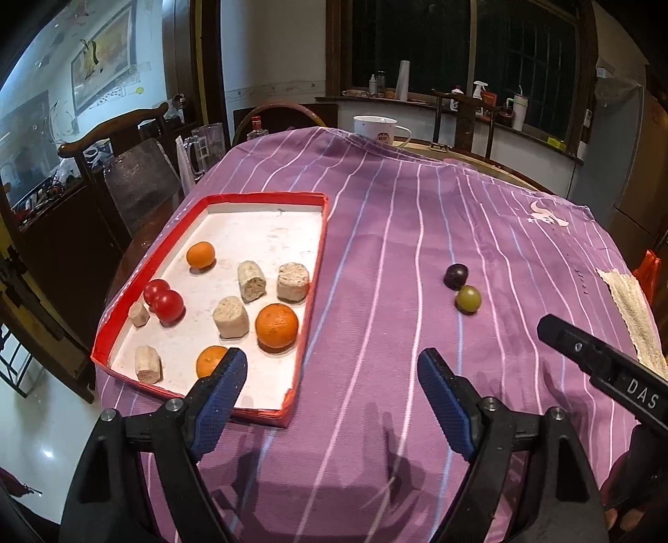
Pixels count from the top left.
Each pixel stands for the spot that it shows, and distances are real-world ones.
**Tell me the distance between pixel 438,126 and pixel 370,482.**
about 161.2cm

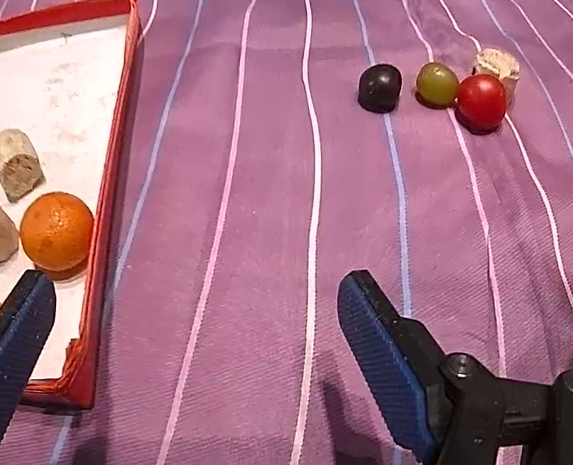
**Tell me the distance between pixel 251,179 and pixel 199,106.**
about 6.6cm

